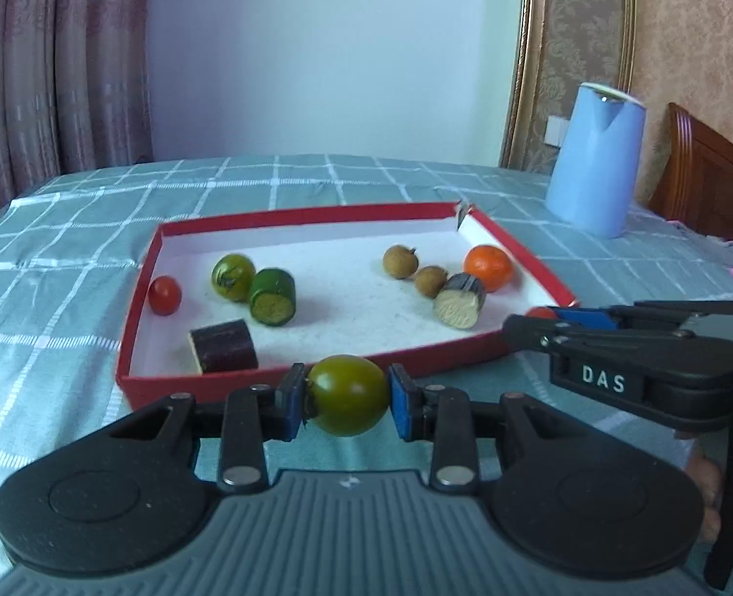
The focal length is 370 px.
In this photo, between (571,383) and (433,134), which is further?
(433,134)

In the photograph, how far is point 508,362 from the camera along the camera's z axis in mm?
245

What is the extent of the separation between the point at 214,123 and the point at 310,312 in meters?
1.126

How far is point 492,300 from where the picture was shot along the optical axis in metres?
0.304

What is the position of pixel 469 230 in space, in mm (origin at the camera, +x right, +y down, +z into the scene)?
(115, -74, 392)

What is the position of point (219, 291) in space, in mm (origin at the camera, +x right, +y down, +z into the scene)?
(-106, -4, 248)

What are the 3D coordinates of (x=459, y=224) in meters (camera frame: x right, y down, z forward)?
(0.106, -0.082, 0.399)

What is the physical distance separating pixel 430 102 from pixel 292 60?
0.459 meters

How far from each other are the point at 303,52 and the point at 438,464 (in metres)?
1.206

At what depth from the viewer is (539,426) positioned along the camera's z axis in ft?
0.273

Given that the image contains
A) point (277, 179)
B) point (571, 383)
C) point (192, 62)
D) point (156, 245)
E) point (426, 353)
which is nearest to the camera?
point (571, 383)

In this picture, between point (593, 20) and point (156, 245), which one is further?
point (593, 20)

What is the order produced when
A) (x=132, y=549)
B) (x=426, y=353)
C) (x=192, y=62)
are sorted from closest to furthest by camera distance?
(x=132, y=549) → (x=426, y=353) → (x=192, y=62)

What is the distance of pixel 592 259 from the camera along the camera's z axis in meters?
0.409

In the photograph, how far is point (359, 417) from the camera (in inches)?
5.18

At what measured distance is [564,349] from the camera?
0.438 feet

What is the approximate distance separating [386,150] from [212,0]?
81.0 cm

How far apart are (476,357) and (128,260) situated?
315mm

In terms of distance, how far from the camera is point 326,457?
174 millimetres

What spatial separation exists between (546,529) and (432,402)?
0.058 m

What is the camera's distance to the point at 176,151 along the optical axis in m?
1.133

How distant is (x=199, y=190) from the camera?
448 mm

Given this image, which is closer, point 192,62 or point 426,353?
point 426,353
